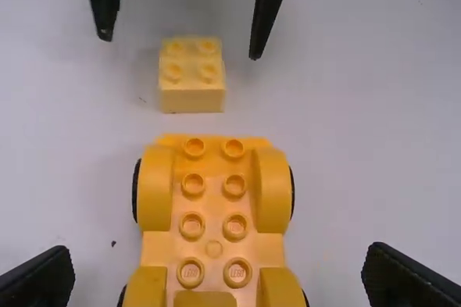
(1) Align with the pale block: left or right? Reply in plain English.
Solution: To reach the pale block, the hand has to go left.
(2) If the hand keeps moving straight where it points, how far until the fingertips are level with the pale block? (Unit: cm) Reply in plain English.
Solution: The approach depth from the fingertips to the pale block is about 7.8 cm.
